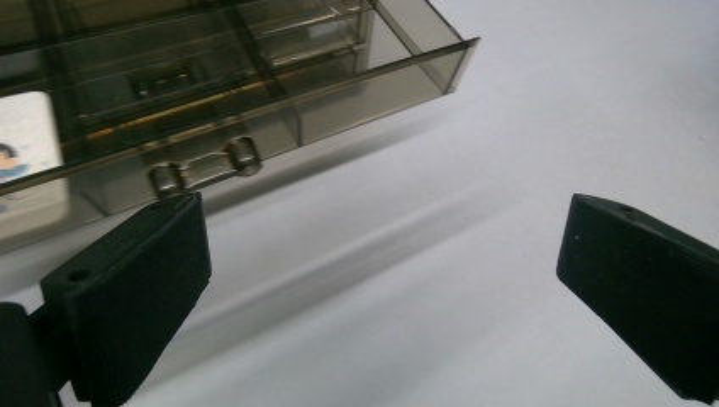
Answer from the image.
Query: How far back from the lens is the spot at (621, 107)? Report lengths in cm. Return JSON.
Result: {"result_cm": 27.7}
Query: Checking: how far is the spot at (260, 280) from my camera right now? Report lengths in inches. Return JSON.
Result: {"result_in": 7.3}
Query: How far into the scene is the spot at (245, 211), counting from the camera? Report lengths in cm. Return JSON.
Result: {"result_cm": 20.3}
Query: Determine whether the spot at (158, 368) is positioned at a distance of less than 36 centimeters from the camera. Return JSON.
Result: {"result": true}
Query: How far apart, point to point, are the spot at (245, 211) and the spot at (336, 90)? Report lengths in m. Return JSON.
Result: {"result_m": 0.104}
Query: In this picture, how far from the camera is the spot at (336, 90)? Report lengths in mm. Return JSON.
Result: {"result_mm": 126}
